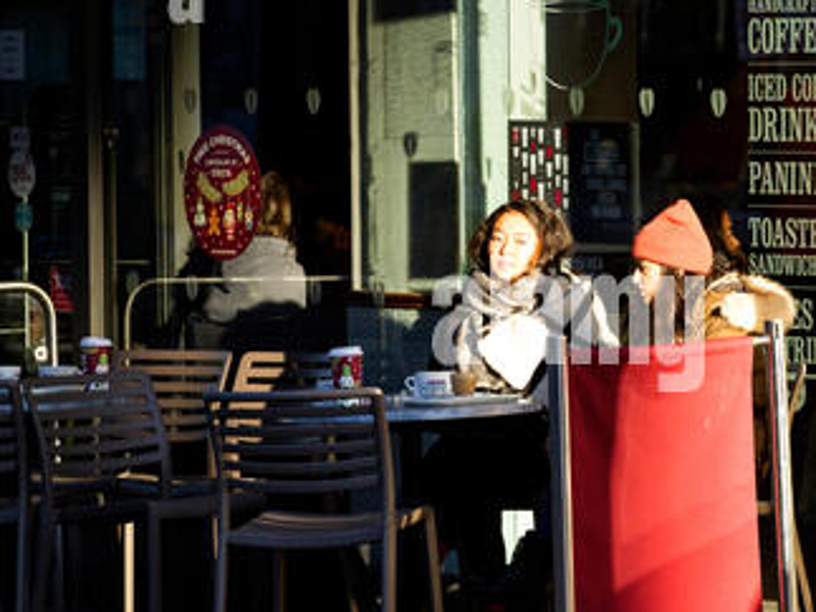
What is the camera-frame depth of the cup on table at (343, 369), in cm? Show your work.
Opposite edges: (346, 346), (346, 388)
Physical size across the view ≈ 15.4 cm
Apparent size = 388 − 346 = 42 px
Focal length ≈ 4800 px
Depth = focal length × physical size ÷ apparent size = 4800 × 15.4 ÷ 42 = 1760.0 cm
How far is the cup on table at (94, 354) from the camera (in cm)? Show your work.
Opposite edges: (96, 336), (96, 373)
Physical size across the view ≈ 14.7 cm
Apparent size = 373 − 336 = 37 px
Depth = focal length × physical size ÷ apparent size = 4800 × 14.7 ÷ 37 = 1907.0 cm
